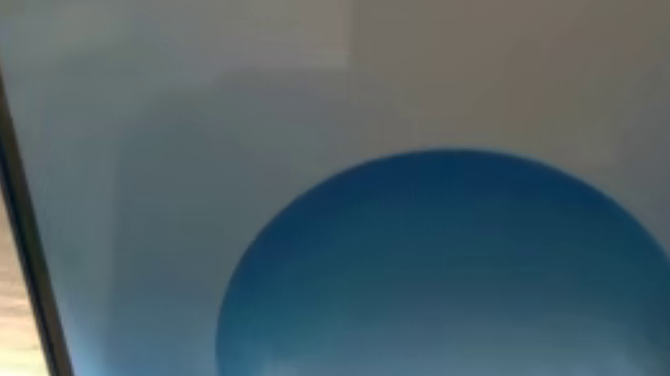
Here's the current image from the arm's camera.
How far is pixel (72, 282) from me, looking through this camera?
A. 3.1 inches
B. 2.0 inches
C. 0.8 inches
D. 1.3 inches
A.
How far is pixel (103, 216) from me, looking through this camera?
A. 10.8 inches
B. 3.0 inches
C. 7.0 inches
D. 4.6 inches
B.
How far is pixel (180, 101) from me, looking through this camera?
A. 4.9 inches
B. 0.9 inches
C. 2.8 inches
D. 1.6 inches
C.
